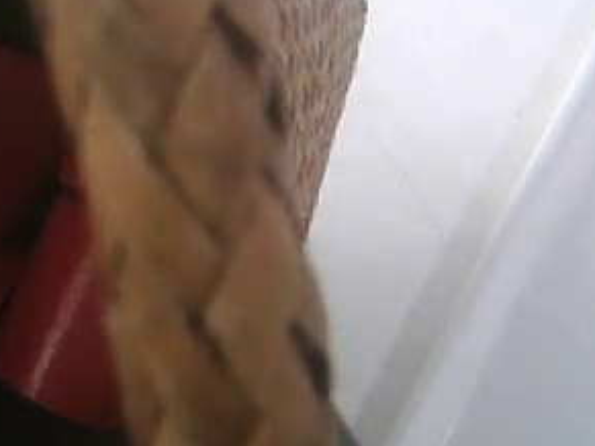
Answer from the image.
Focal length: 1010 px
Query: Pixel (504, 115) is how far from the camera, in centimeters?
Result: I'd estimate 38.9 cm.
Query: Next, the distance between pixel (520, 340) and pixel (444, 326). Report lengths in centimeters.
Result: Just about 2.6 cm.
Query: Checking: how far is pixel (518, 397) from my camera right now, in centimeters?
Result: Looks like 35.4 cm.
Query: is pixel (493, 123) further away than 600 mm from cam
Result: no
